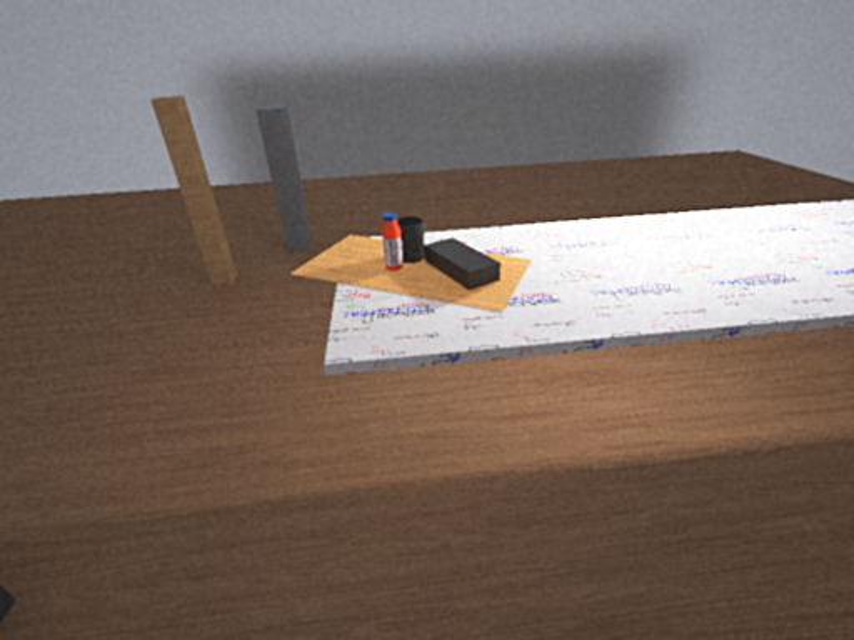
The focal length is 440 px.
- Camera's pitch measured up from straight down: 58°
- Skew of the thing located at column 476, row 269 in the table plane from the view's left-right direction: 59°
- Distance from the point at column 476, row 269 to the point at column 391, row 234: 0.228 meters
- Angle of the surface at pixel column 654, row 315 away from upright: 90°
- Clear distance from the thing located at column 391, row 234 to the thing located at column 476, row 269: 0.061 meters
